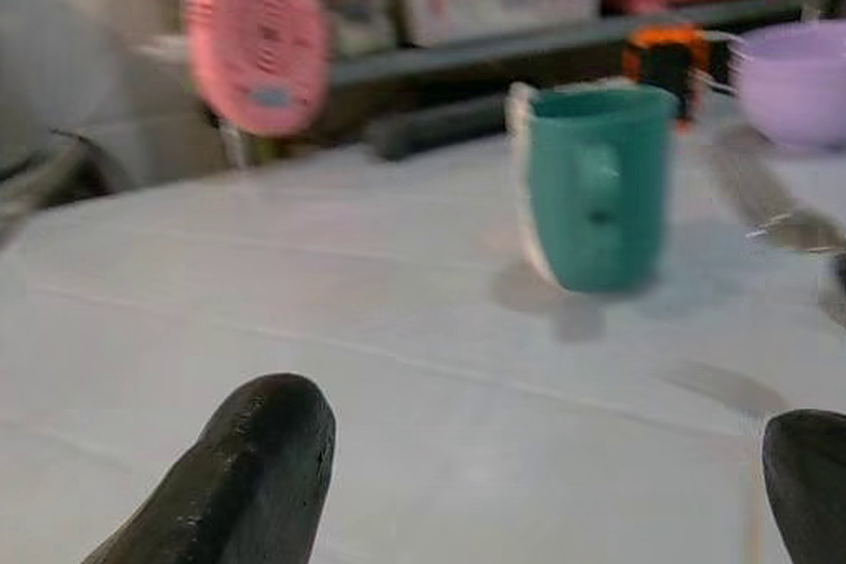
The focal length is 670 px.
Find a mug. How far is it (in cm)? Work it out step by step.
Location: (591, 180)
Opposite edges: (520, 193), (668, 183)
Apparent size = √((668 - 520)² + (193 - 183)²) = 148 px
Physical size ≈ 7.2 cm
Depth = focal length · physical size / apparent size = 670 · 7.2 / 148 = 32.6 cm
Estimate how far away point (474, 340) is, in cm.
32.6
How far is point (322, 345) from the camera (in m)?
0.34
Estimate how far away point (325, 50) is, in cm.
63.5
